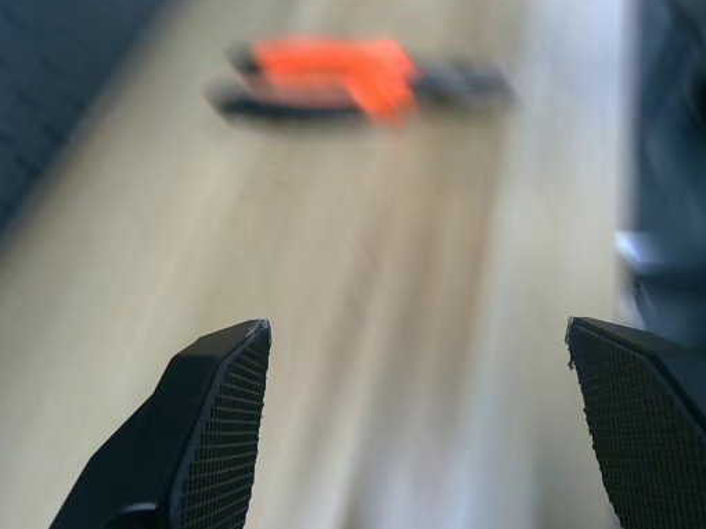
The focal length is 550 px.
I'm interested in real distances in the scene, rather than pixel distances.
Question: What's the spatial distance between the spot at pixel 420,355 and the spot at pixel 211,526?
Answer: 15.0cm

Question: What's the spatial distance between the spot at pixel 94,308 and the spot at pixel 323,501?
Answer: 13.7cm

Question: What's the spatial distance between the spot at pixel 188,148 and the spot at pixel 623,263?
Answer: 22.0cm

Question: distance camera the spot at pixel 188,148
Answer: 29.4cm

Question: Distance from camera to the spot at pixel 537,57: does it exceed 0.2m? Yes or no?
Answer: yes

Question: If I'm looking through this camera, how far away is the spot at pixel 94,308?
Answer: 24.7cm

